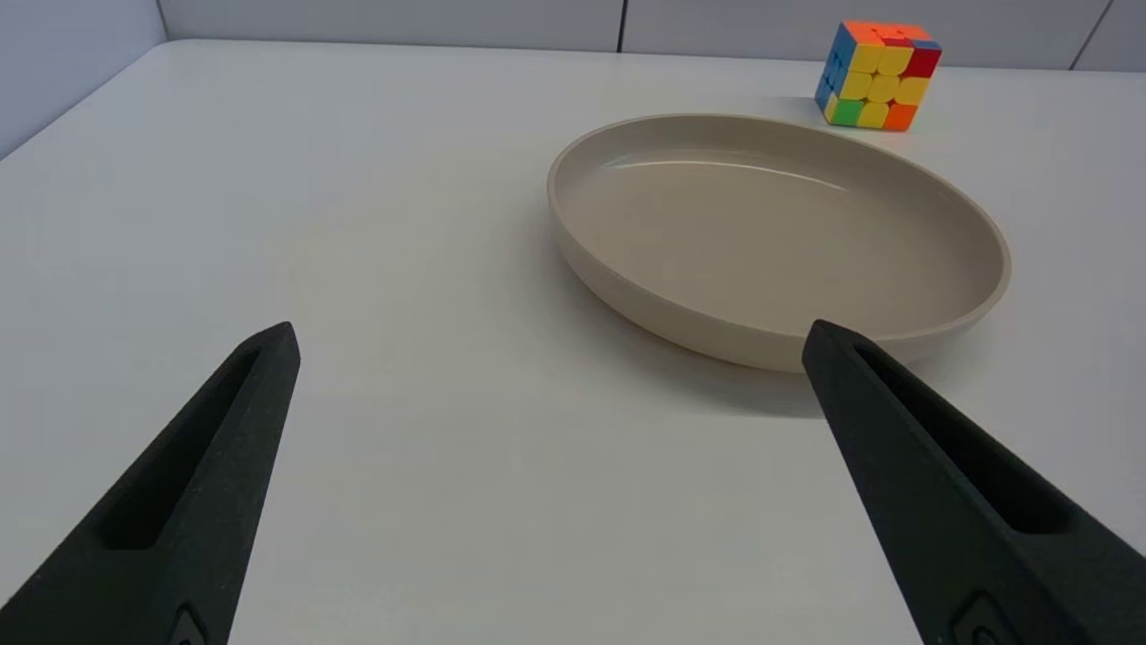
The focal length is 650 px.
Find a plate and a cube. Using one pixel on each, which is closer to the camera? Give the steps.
Plate: pixel (749, 225), depth ≈ 34.7 cm
Cube: pixel (884, 56), depth ≈ 43.4 cm
Comparison: 34.7 < 43.4
Closer: plate
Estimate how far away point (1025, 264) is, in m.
0.337
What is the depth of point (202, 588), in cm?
7.5
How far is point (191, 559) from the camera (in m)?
0.073
